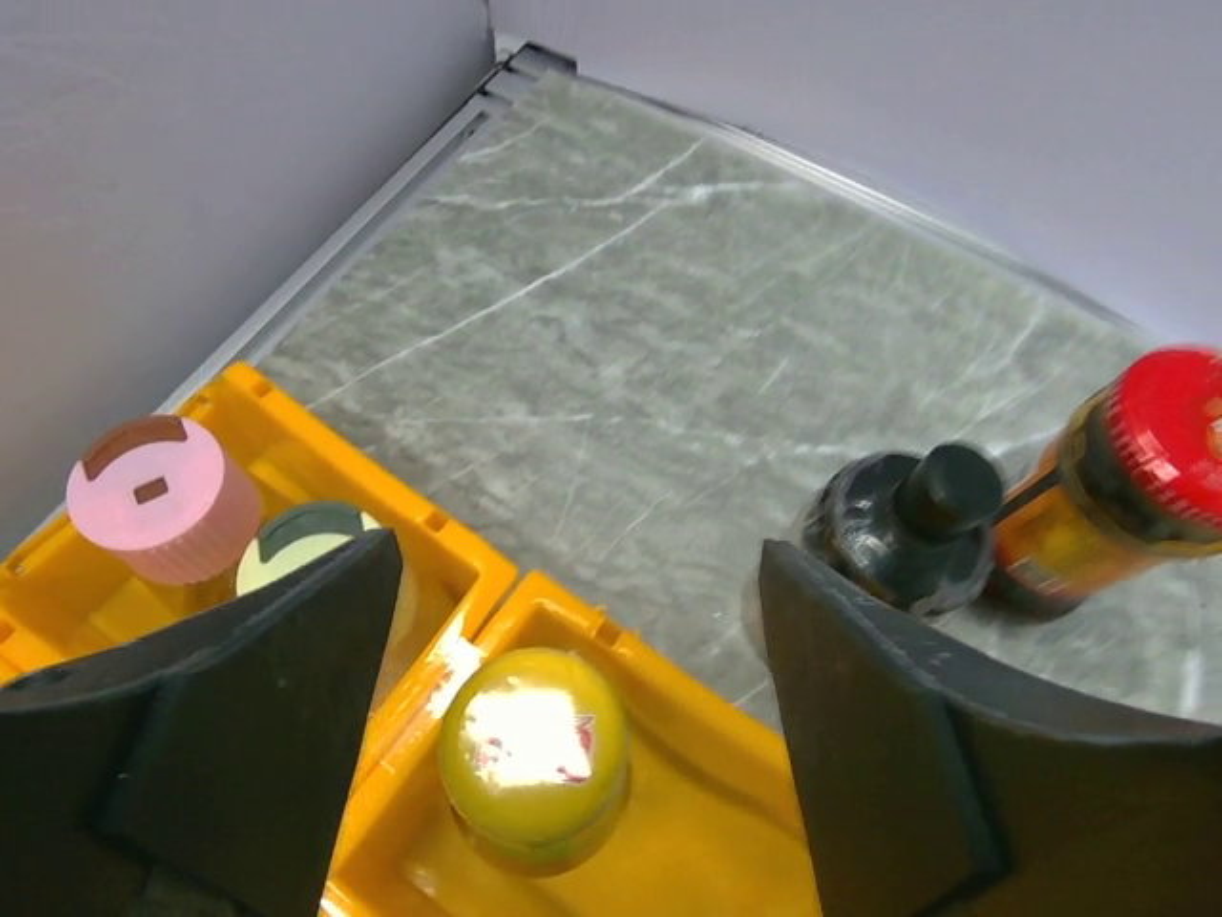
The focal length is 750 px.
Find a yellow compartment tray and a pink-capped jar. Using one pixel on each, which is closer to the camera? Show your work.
Yellow compartment tray: pixel (707, 841), depth ≈ 29.4 cm
Pink-capped jar: pixel (159, 495), depth ≈ 22.7 cm
Depths: 22.7 < 29.4
Closer: pink-capped jar
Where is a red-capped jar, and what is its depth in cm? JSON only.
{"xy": [1121, 497], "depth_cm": 24.6}
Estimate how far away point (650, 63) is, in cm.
47.9
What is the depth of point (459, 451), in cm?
36.3
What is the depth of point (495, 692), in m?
0.131
